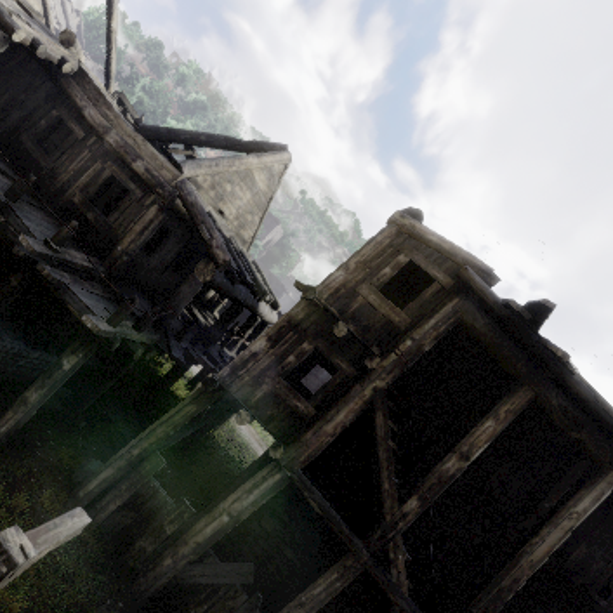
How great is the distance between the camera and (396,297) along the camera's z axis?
60.9ft

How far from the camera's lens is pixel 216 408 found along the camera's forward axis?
578 inches

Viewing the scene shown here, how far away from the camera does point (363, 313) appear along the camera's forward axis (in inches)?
482

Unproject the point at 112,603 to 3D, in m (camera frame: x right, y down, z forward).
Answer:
(-3.82, 5.83, 10.42)

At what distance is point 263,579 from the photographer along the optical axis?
13.1 metres

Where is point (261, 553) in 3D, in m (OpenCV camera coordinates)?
(-1.13, 6.00, 13.24)

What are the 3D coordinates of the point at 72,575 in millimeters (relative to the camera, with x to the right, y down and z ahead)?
(-4486, 5150, 10119)

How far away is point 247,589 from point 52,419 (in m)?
6.26

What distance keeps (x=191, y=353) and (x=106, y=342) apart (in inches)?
197

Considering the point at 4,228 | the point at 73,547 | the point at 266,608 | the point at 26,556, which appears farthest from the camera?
the point at 266,608

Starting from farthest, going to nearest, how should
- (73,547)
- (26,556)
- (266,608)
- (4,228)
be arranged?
(266,608) > (4,228) > (73,547) > (26,556)

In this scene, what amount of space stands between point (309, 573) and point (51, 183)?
11.7m

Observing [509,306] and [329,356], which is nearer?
[509,306]

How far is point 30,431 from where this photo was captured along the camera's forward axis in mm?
12176

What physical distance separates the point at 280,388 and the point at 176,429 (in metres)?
2.45

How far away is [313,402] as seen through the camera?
466 inches

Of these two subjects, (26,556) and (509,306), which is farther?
(509,306)

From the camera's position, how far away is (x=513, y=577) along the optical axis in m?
11.1

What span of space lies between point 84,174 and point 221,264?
4.42 metres

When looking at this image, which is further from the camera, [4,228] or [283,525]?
[283,525]

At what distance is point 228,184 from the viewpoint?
54.3 feet

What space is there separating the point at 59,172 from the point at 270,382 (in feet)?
26.1

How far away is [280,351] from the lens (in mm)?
12058
